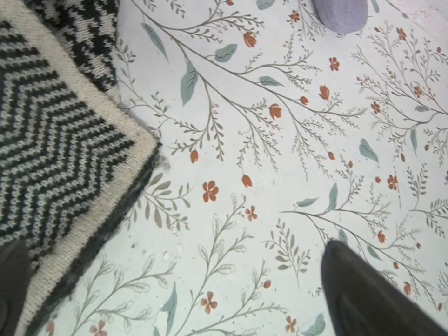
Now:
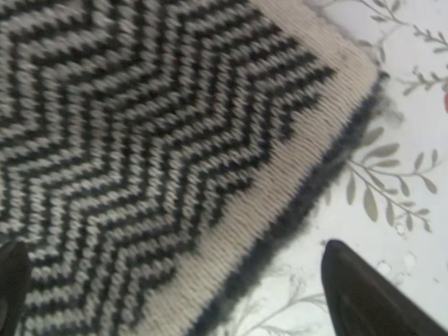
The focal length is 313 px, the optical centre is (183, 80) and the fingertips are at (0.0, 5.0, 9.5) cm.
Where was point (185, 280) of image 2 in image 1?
[45, 269]
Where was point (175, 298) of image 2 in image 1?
[38, 281]
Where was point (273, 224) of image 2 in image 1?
[99, 227]
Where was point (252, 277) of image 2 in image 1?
[87, 260]
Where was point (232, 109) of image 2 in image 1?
[78, 166]
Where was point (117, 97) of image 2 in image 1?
[7, 160]
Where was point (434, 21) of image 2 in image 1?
[183, 117]
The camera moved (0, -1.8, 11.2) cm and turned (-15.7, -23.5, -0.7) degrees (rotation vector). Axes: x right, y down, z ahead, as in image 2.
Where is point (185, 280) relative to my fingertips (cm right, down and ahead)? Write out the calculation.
Same point in image 1: (45, 269)
Lens distortion: small
Without the rotation = (45, 269) rotated by (15.7, 23.5, 0.7) degrees = (187, 155)
Disparity in y = 155 − 280 = -125 px
Pixels from centre = 155 − 80 = 75 px
Depth = (focal length × move down − pixels from centre × move ahead) / disparity = (313 × (-1.8) − 75 × 11.2) / (-125) = (-563.4 − 840) / (-125) = -1403.4 / (-125) = 11.2 cm
Right of the camera ≈ 0.1 cm
Down from the camera ≈ 6.7 cm
Offset = (right, down, depth) − fingertips = (0.1, 6.7, 11.2) − (0.0, 5.0, 9.5) = (0.1, 1.7, 1.7) cm
Would the fingertips close on that exact spot? no
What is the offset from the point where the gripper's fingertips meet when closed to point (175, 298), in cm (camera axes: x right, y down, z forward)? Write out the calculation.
Same point in image 1: (38, 281)
Lens distortion: small
Without the rotation = (38, 281) rotated by (15.7, 23.5, 0.7) degrees = (183, 163)
Disparity in y = 163 − 298 = -135 px
Pixels from centre = 163 − 80 = 83 px
Depth = (focal length × move down − pixels from centre × move ahead) / disparity = (313 × (-1.8) − 83 × 11.2) / (-135) = (-563.4 − 929.6) / (-135) = -1493 / (-135) = 11.1 cm
Right of the camera ≈ -0.3 cm
Down from the camera ≈ 7.3 cm
Offset = (right, down, depth) − fingertips = (-0.3, 7.3, 11.1) − (0.0, 5.0, 9.5) = (-0.3, 2.3, 1.6) cm
Would the fingertips close on that exact spot? no
